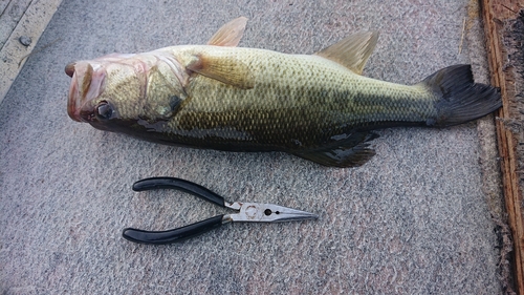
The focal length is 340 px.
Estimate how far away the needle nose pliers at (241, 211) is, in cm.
26.3
